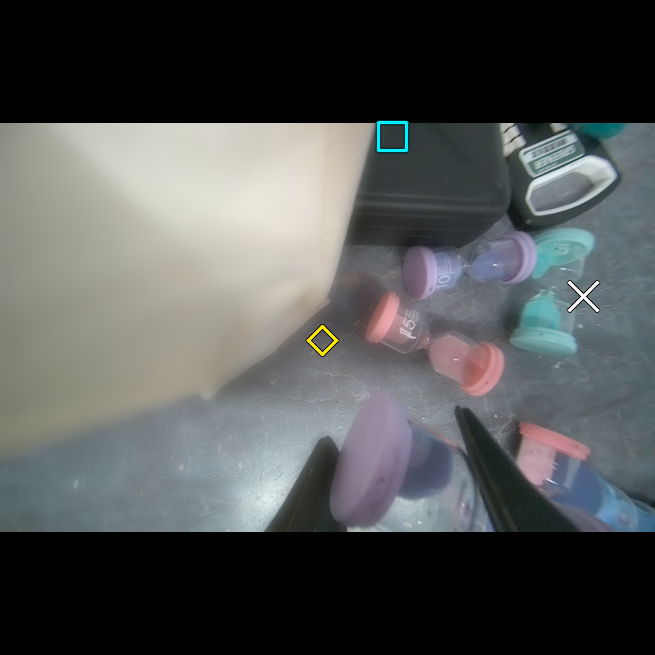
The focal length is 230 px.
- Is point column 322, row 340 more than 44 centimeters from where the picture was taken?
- No
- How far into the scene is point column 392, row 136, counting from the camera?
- 17.6 centimeters
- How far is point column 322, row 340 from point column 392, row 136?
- 16.3 centimeters
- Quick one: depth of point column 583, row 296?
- 25.5 centimeters
